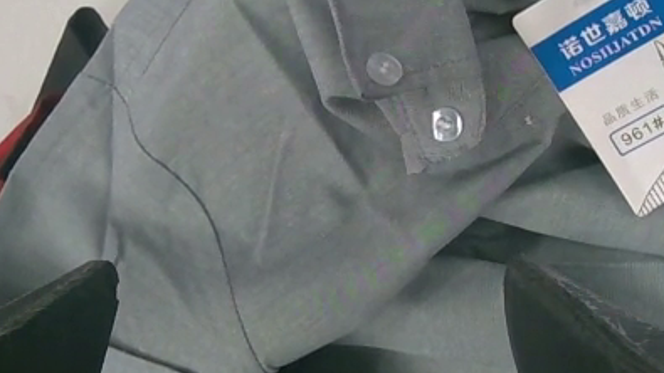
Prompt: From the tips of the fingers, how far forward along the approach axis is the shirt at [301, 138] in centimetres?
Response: 9.9

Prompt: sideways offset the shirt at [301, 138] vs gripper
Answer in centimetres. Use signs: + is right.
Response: -0.8

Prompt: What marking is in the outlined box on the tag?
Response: 961#

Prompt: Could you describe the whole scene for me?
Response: A grey garment with stitched seams and clear buttons lies loosely folded, filling most of the view. A white and blue tag with Chinese characters rests at the upper right, and two dark gripper fingers reach in from the lower corners. Something black and red shows at the left edge against a pale surface.

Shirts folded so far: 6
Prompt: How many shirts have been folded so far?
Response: So far, 6 shirts have been folded.

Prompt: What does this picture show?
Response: It shows a close-up of a grey buttoned garment with a printed tag, seen between two dark gripper fingers.

